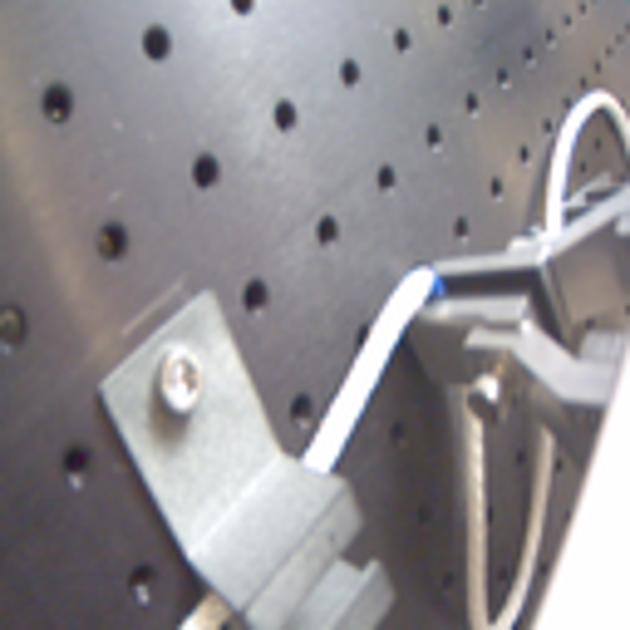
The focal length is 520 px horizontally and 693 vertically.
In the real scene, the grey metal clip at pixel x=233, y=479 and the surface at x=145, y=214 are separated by 4.8cm, point to point.
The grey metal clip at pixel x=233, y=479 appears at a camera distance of 11.3cm.
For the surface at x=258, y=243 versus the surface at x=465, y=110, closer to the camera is the surface at x=258, y=243.
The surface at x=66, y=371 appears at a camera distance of 9.4cm.
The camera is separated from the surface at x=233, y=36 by 11.6cm.
